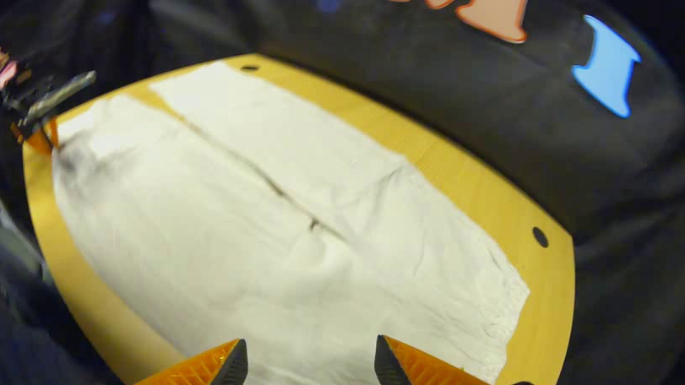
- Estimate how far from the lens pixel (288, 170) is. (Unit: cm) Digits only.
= 32.9
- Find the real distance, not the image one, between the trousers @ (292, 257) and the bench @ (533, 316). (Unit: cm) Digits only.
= 35.1
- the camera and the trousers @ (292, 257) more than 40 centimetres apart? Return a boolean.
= false
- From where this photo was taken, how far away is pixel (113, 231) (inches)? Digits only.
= 8.1
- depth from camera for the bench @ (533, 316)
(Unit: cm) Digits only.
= 27.8
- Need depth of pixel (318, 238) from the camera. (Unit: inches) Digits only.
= 10.6
